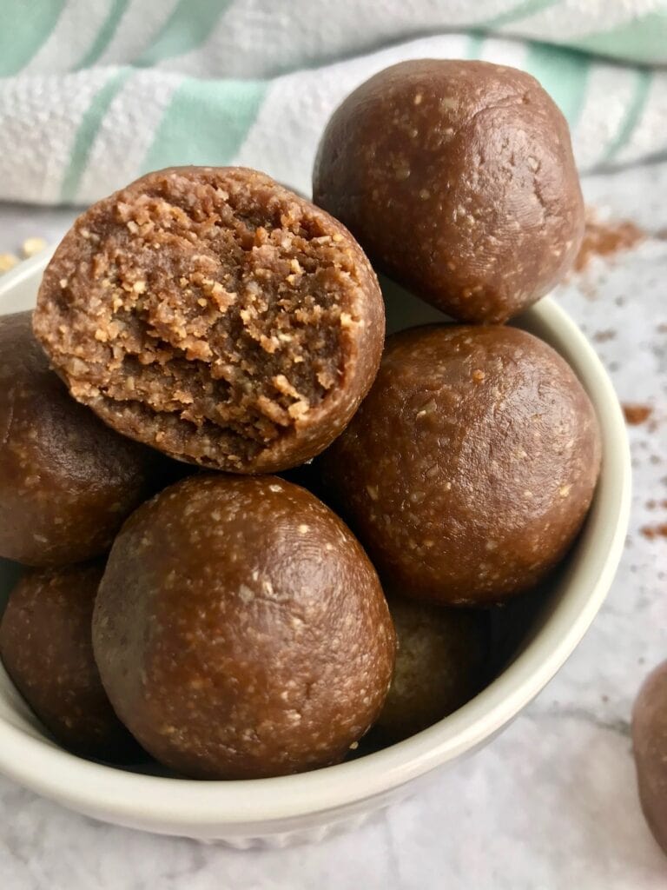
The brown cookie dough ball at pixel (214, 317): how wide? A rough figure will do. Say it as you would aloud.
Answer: Thirty-eight millimetres
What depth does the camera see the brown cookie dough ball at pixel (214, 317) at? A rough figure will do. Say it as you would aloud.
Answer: One hundred forty-eight millimetres
